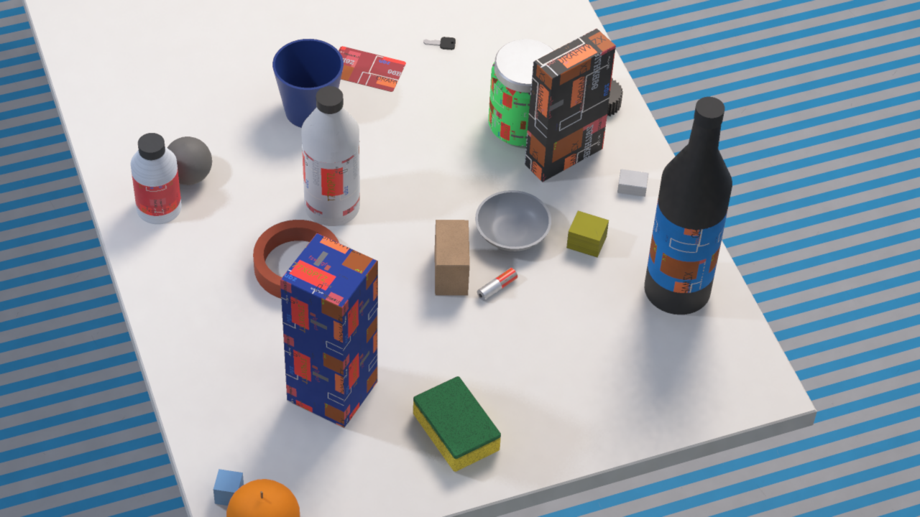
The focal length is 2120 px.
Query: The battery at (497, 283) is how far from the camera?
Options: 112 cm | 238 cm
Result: 238 cm
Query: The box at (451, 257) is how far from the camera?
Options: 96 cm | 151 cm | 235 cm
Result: 235 cm
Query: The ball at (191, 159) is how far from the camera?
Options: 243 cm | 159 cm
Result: 243 cm
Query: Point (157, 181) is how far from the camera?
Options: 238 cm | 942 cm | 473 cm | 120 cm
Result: 238 cm
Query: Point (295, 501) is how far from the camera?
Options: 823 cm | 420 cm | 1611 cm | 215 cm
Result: 215 cm
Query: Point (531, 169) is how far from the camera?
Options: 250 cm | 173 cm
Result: 250 cm
